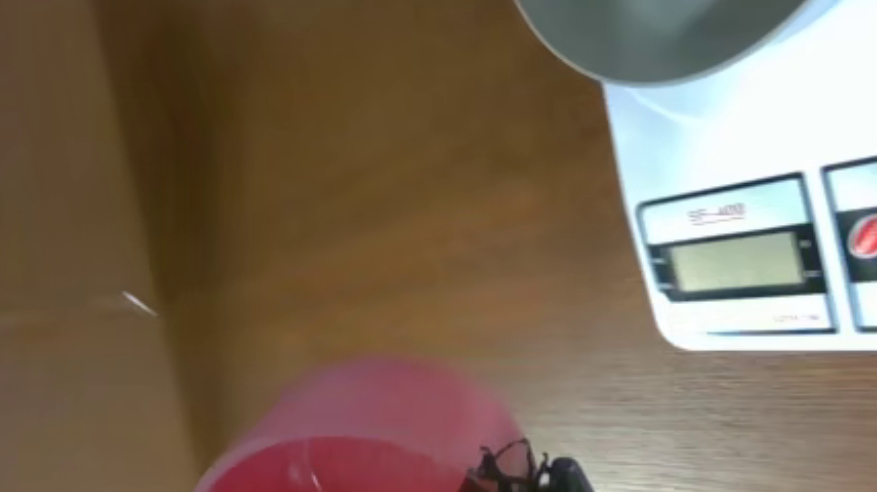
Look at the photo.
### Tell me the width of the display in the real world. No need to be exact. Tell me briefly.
The display: about 2 centimeters.

